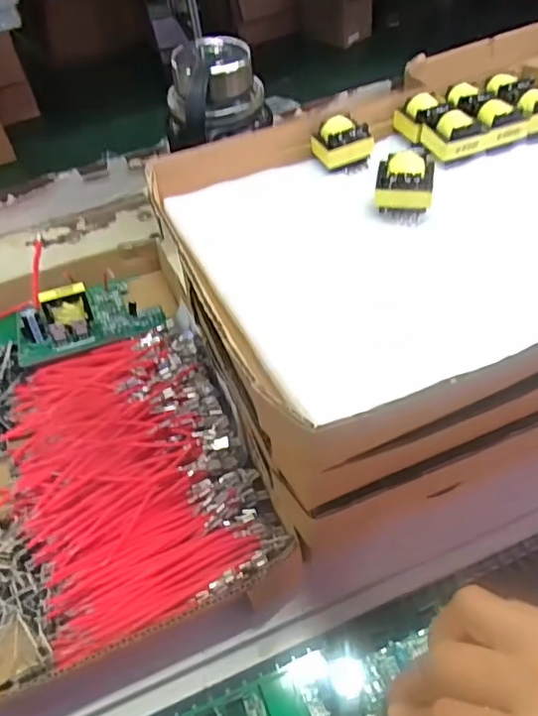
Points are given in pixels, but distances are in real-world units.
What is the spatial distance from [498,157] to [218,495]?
0.946 ft

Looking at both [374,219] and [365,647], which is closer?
[365,647]

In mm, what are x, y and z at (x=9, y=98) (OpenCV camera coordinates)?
(-1080, -1080, 2313)

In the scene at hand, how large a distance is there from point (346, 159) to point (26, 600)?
13.21 inches

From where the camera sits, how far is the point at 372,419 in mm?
217

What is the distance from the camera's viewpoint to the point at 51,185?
0.55 m

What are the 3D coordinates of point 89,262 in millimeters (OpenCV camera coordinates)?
(-158, -84, 489)

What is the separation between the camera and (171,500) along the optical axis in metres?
0.32

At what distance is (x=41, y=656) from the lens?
296mm

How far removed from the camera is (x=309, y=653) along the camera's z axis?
0.31 meters

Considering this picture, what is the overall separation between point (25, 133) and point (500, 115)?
2542mm

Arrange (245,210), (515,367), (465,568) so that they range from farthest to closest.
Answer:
(245,210) > (465,568) > (515,367)

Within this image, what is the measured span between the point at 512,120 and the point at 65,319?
34.5 cm

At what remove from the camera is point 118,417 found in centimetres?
35.4

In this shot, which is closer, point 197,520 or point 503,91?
point 197,520

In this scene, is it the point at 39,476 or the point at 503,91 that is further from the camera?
the point at 503,91

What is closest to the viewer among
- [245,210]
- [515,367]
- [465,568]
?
[515,367]

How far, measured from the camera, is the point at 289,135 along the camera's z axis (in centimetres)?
38.1

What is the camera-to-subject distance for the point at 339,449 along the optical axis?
0.23 m

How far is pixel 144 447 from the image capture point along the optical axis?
1.128ft

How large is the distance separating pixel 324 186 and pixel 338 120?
47 mm

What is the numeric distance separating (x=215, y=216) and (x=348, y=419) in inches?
7.78

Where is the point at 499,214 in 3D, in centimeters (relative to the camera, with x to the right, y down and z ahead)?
(13.7, -8.5, 32.9)
